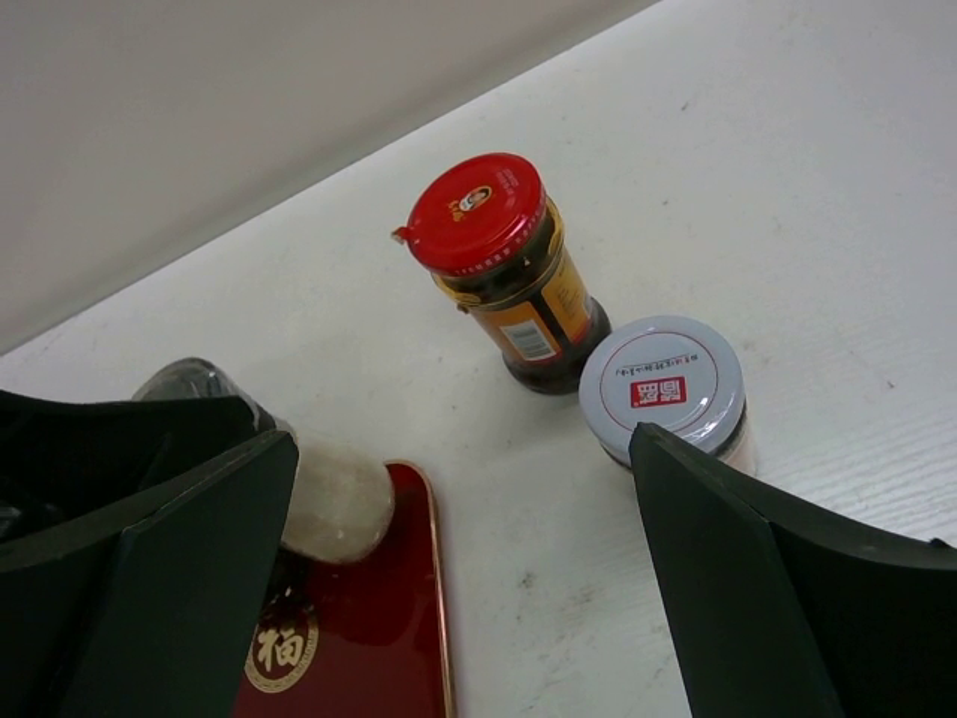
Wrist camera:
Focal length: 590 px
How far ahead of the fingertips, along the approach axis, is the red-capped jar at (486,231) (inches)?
Around 4.7 inches
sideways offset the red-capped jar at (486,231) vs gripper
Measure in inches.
0.3 inches to the right
